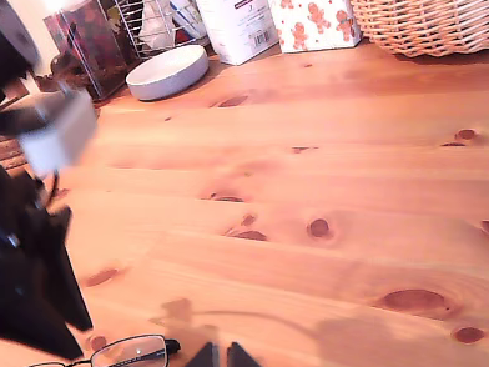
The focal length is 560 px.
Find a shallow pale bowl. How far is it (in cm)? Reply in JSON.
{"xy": [169, 70], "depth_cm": 87.3}
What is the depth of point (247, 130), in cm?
63.3
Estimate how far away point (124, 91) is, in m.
0.93
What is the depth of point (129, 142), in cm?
73.6
